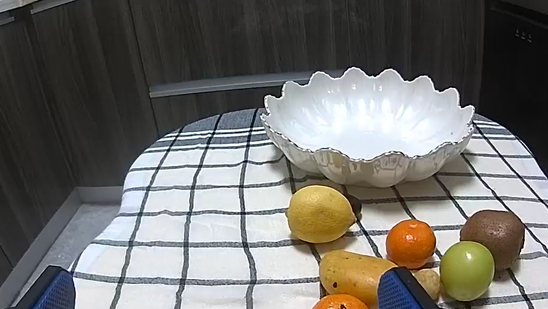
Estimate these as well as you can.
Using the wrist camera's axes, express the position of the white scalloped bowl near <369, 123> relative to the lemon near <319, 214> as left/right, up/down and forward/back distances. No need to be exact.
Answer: 137 millimetres to the right, 108 millimetres up, 216 millimetres forward
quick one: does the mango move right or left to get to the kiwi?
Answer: right
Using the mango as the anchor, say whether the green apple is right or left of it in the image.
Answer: right
